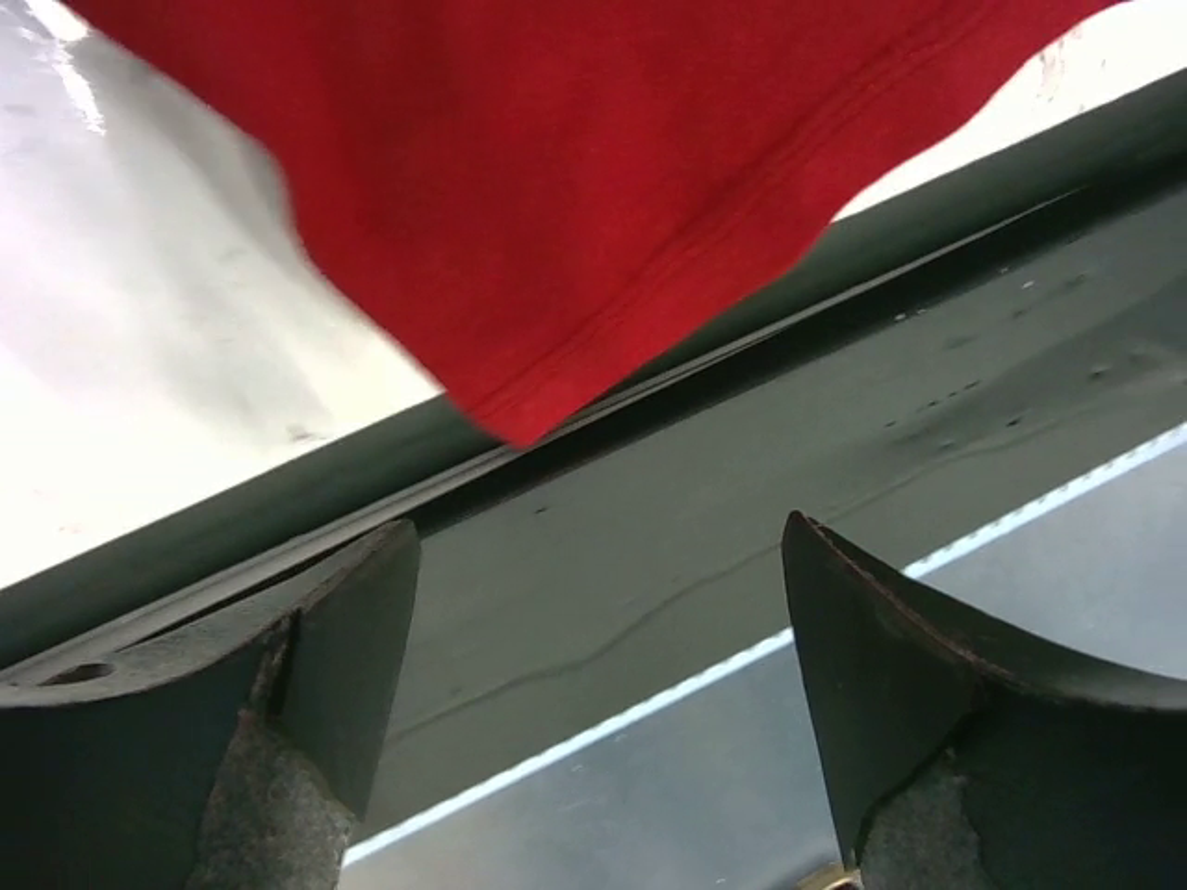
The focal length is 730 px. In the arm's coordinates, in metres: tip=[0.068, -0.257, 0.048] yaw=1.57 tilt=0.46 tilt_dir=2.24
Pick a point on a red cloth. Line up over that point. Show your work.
Red cloth: at (542, 186)
Spot straight below the gripper: (537, 439)
Offset right in the picture ≈ 0.004 m
Offset up in the picture ≈ 0.062 m
Picture right, in the arm's axes = (cos(yaw), sin(yaw)) = (cos(1.57), sin(1.57)) = (0.001, 1.000)
Picture up, in the arm's axes = (-sin(yaw), cos(yaw)) = (-1.000, 0.001)
Move = offset right * picture right + offset up * picture up = 0.004 * (0.001, 1.000) + 0.062 * (-1.000, 0.001) = (-0.062, 0.004) m
New position = tip + move = (0.068, -0.257) + (-0.062, 0.004) = (0.006, -0.253) m
Distance to move = sqrt((-0.062)^2 + 0.004^2) = 0.062 m
Lined up already (within 0.02 m)? 0.062 >= 0.02, so no
